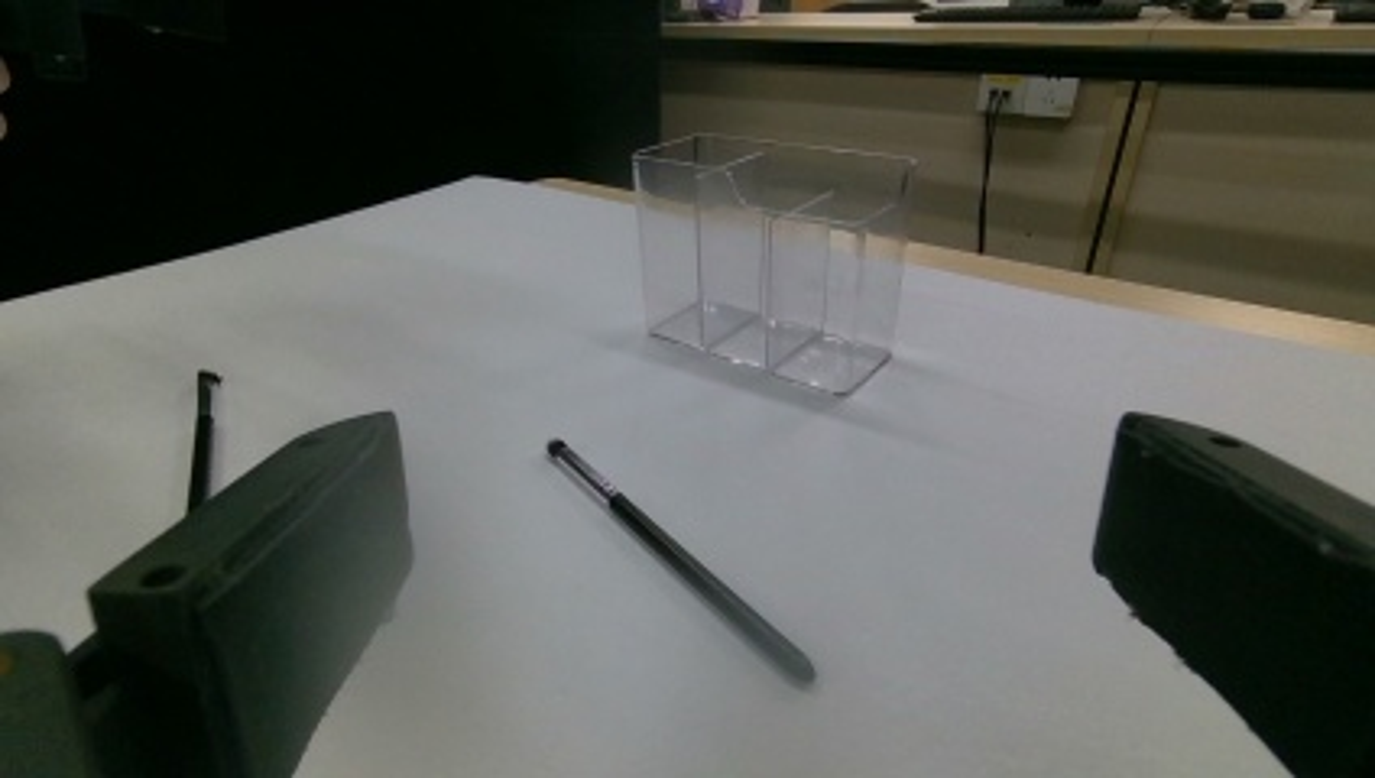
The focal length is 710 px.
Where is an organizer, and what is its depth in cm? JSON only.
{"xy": [770, 218], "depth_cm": 31.3}
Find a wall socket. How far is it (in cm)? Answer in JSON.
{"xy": [1039, 95], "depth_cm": 130.7}
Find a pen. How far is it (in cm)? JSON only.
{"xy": [766, 640], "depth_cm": 20.9}
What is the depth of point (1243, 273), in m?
1.243
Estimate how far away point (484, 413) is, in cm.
33.6
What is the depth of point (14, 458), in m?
0.316
